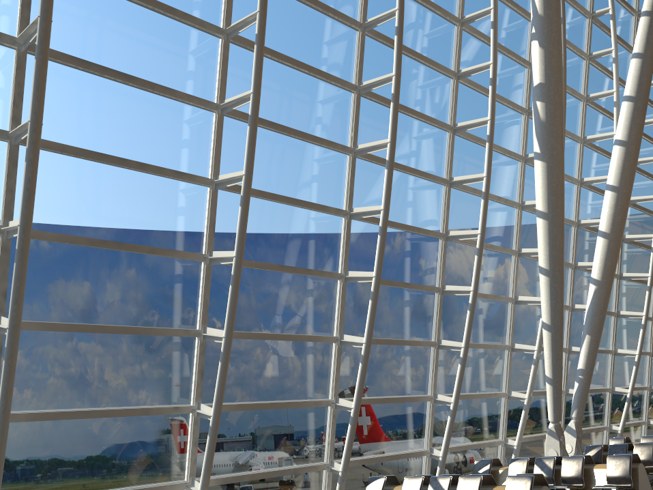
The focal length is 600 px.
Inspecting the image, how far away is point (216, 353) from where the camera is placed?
900 centimetres

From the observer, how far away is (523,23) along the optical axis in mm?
14677

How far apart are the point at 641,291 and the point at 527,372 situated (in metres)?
6.77

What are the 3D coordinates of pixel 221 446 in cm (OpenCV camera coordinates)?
(-161, 308, 896)

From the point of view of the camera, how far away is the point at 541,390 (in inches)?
587

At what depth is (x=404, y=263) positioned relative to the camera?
11.8m

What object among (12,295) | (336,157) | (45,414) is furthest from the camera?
(336,157)

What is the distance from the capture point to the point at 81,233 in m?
7.83

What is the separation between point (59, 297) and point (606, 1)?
1657 cm

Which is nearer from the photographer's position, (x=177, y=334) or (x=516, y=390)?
(x=177, y=334)

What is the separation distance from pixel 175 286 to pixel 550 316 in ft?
25.1

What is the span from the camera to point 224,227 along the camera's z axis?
9203 millimetres

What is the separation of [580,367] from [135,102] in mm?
10568

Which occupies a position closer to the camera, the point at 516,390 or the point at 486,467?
the point at 486,467

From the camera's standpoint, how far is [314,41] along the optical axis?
414 inches

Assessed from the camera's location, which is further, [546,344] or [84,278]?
[546,344]

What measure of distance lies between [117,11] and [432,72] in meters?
6.43

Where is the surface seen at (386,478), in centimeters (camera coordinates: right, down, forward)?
(99, 382, 954)

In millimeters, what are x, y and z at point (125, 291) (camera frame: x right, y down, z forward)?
(-2722, 628, 8160)

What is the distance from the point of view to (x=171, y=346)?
854cm

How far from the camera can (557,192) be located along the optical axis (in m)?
12.0

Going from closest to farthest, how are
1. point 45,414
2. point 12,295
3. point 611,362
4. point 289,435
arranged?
1. point 12,295
2. point 45,414
3. point 289,435
4. point 611,362

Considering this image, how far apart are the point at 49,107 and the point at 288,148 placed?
3.67 m
